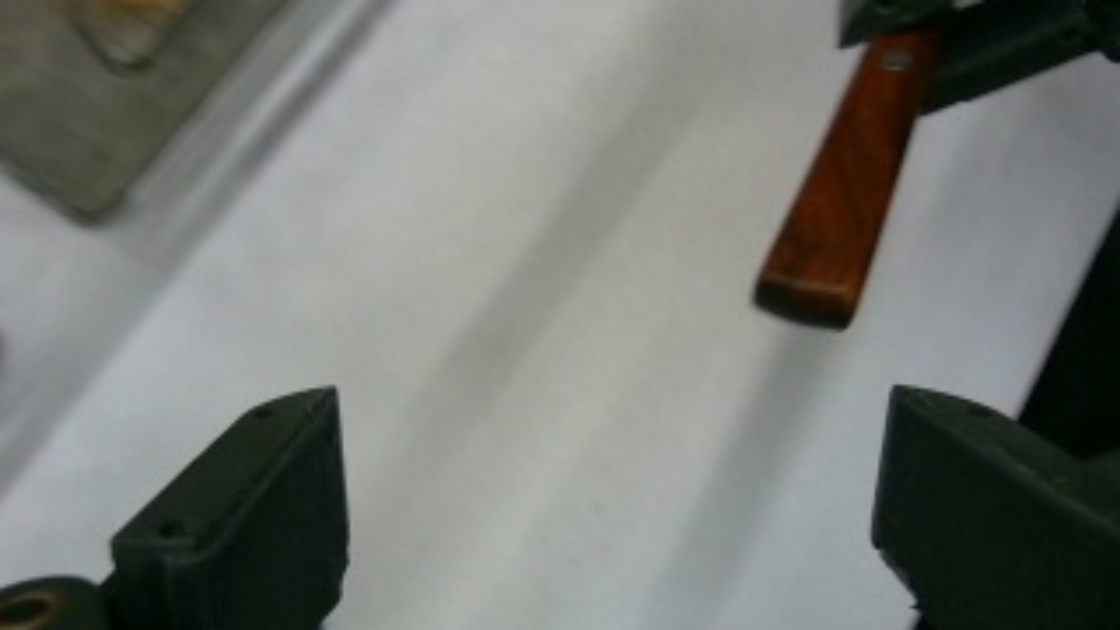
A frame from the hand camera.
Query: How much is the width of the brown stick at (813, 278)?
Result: 0.013 m
